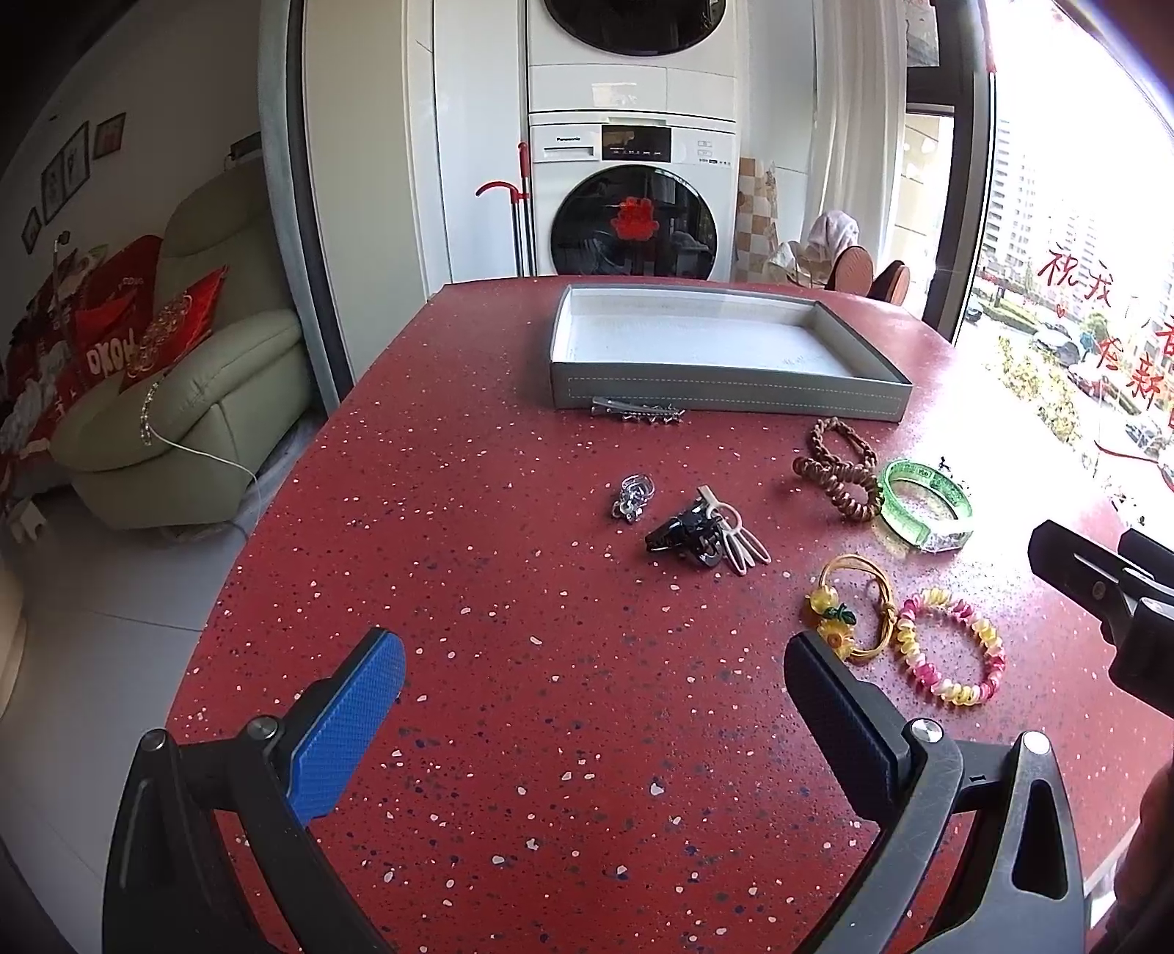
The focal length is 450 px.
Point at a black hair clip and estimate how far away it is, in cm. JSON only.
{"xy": [695, 531], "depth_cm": 20.7}
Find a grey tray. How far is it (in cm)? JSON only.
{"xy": [706, 349], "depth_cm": 38.7}
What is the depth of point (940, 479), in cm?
24.3
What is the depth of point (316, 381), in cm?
114.3
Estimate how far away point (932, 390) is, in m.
0.366
